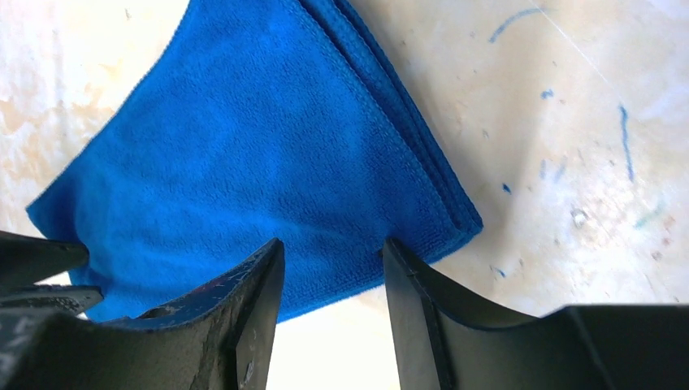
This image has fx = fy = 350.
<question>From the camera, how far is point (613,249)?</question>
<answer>0.121 metres</answer>
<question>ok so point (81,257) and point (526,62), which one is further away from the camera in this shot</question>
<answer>point (81,257)</answer>
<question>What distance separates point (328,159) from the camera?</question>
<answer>0.158 metres</answer>
